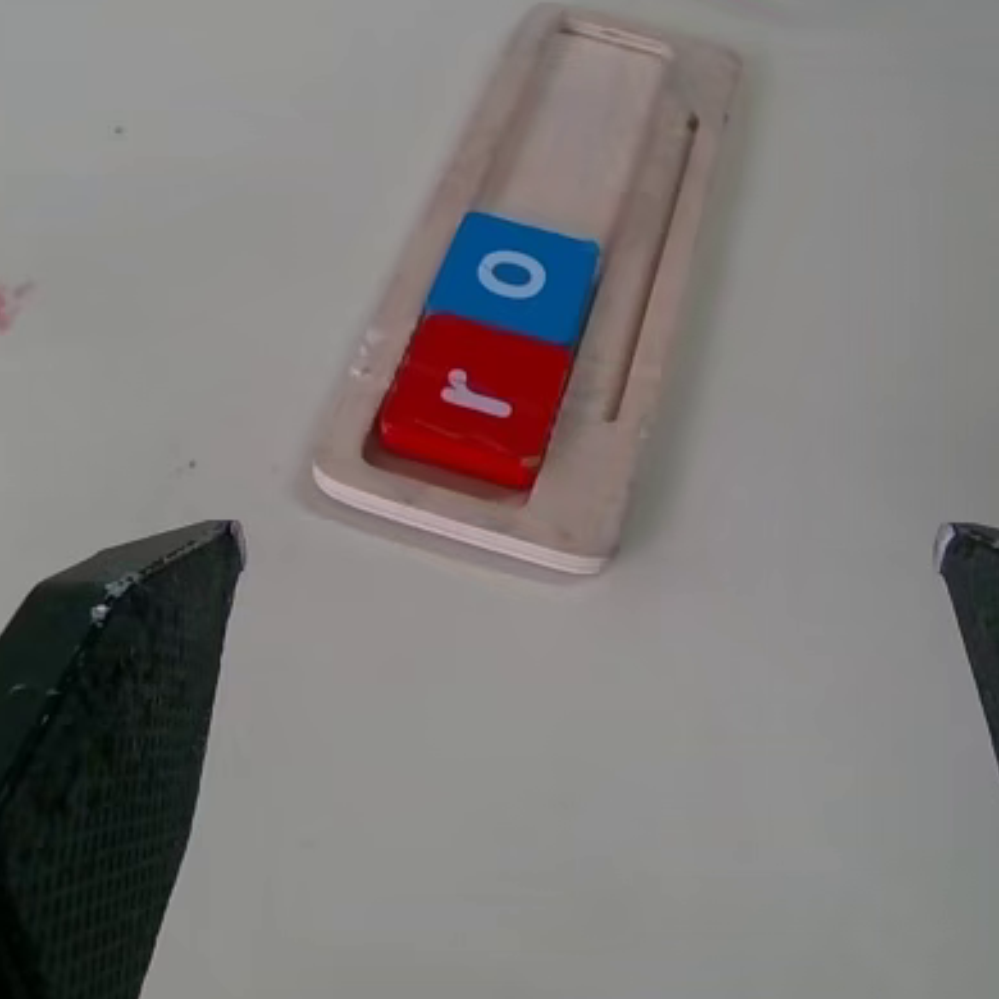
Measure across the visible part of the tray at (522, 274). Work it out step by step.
Physical size ~ 6.0 cm
Edges: (407, 239), (679, 322)
Size in pixels = sqrt((679 - 407)**2 + (322 - 239)**2) = 284 px
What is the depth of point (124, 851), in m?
0.071
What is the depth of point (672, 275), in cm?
22.0
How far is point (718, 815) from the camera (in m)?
0.161
